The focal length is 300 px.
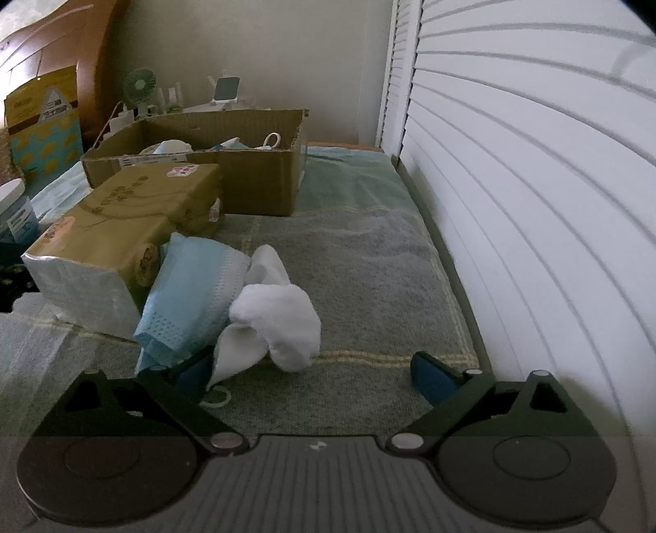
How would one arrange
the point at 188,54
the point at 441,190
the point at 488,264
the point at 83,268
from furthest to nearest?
the point at 188,54 > the point at 441,190 > the point at 488,264 > the point at 83,268

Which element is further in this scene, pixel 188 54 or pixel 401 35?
pixel 188 54

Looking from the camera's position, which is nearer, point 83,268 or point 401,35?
point 83,268

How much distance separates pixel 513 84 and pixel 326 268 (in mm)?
182

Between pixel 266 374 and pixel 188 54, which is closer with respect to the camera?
pixel 266 374

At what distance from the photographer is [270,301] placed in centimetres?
12.8

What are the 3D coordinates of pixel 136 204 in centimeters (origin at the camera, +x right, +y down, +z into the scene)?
(-11.6, -3.9, 15.8)

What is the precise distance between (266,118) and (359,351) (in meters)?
0.288

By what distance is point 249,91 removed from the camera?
83.1 centimetres

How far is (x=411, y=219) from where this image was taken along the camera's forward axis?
0.886 ft

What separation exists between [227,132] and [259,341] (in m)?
0.300

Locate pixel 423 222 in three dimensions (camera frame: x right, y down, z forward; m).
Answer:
(0.089, -0.042, 0.275)

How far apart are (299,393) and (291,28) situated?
38.03 inches

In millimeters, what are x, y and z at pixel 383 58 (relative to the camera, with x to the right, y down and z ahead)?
(168, -614, 742)

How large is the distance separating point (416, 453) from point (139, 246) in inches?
5.76

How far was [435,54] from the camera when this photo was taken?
281 millimetres

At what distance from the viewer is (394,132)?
1.530 ft

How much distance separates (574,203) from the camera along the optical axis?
0.347 feet

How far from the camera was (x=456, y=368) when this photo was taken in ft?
0.510

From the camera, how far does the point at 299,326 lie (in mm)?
133

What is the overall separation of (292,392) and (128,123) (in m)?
0.939

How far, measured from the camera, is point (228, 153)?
0.222 meters

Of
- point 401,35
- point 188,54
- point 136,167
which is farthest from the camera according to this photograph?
point 188,54
